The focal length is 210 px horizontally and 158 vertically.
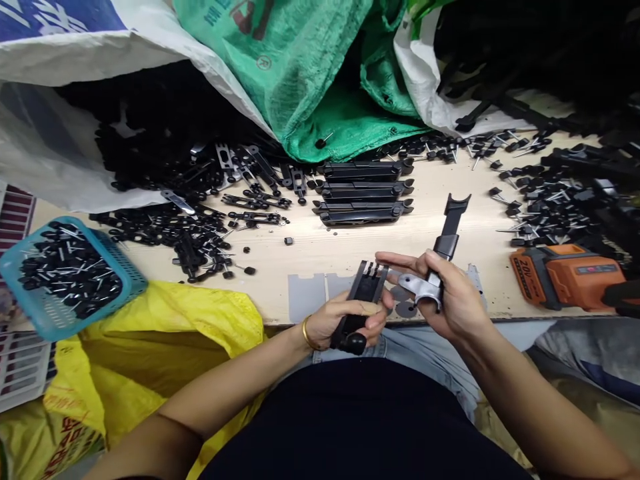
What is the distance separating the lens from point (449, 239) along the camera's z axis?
0.673ft

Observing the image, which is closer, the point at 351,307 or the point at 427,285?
the point at 427,285

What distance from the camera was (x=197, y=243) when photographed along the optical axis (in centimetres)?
40.4

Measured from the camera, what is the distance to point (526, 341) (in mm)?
328

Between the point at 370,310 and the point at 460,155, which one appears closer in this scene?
the point at 370,310

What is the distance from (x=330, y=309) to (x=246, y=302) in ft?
0.669

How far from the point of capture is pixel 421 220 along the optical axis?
354 millimetres

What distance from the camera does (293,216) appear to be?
0.398 m

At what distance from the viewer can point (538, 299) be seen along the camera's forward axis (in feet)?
0.896

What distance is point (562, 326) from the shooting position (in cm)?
53.8

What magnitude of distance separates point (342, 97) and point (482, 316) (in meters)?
0.545

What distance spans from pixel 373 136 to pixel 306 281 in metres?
0.355

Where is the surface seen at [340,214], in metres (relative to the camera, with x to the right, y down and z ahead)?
(0.036, -0.056, 0.350)

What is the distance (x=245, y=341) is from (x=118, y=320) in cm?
26.7

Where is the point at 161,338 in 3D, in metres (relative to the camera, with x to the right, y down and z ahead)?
(-0.375, 0.308, 0.519)

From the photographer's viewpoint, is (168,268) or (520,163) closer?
(520,163)

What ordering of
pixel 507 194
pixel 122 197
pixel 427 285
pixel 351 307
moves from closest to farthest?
pixel 427 285, pixel 351 307, pixel 507 194, pixel 122 197

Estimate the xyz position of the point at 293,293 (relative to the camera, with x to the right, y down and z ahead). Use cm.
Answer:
(-4.6, 12.4, 36.8)

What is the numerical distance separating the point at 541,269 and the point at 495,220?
117 millimetres

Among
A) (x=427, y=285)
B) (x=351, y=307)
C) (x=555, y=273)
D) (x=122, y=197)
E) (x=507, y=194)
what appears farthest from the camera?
(x=122, y=197)

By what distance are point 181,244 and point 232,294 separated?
162 mm

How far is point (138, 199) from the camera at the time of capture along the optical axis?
411 mm

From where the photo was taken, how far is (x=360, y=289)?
0.248 m
